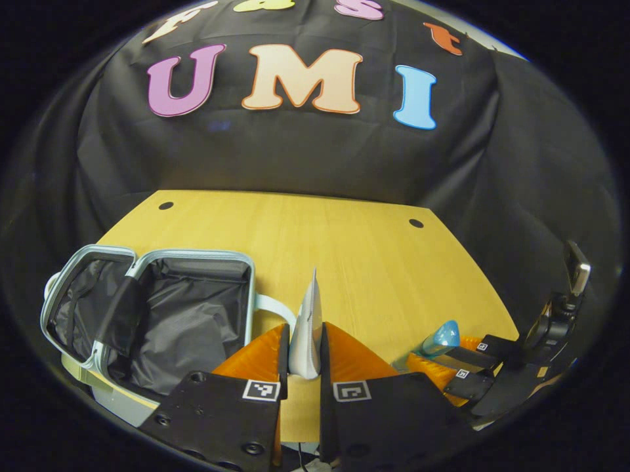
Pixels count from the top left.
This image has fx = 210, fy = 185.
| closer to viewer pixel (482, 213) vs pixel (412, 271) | pixel (412, 271) |
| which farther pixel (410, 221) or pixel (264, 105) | pixel (410, 221) |
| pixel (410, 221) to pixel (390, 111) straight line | 41.5 centimetres |
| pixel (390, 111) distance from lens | 52.2 centimetres |
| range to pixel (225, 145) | 54.8 centimetres |
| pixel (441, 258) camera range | 49.6 centimetres |
